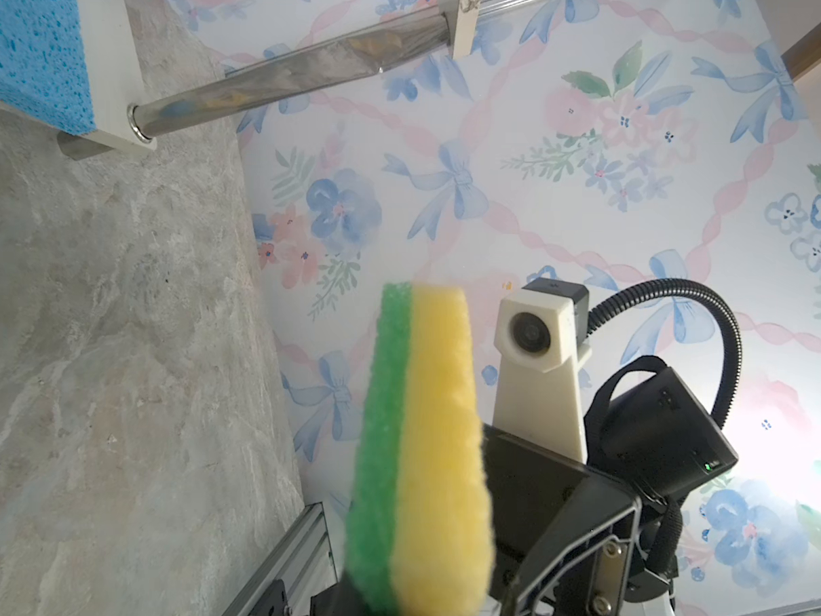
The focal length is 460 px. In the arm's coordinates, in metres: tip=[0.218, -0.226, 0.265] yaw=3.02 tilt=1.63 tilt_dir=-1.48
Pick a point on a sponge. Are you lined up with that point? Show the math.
Sponge: at (420, 458)
Going straight down, the gripper lands: left of the image
Error right in the image ≈ -0.022 m (as if seen from straight overhead; perspective puts the point's pixel right of the landing spot)
Error up in the image ≈ -0.015 m
Image right, in the arm's axes = (cos(yaw), sin(yaw)) = (cos(3.02), sin(3.02)) = (-0.993, 0.121)
Image up, in the arm's axes = (-sin(yaw), cos(yaw)) = (-0.121, -0.993)
Move = error right × image right + error up × image up = -0.022 × (-0.993, 0.121) + (-0.015) × (-0.121, -0.993) = (0.024, 0.012) m
Goal = tip + move = (0.218, -0.226) + (0.024, 0.012) = (0.242, -0.214) m
Length of the move = √(0.024² + 0.012²) = 0.027 m
Lined up (within 0.02 m)? 0.027 ≥ 0.02, so no
